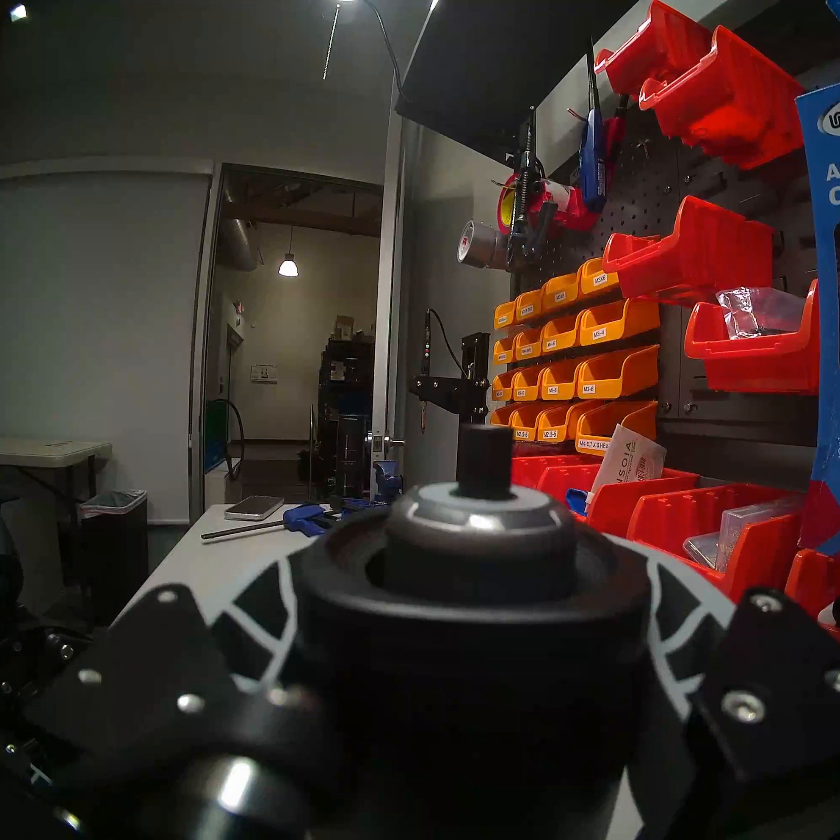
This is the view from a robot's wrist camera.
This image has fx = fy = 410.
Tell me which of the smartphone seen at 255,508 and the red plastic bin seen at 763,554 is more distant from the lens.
the smartphone
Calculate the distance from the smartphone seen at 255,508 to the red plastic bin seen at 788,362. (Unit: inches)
32.8 inches
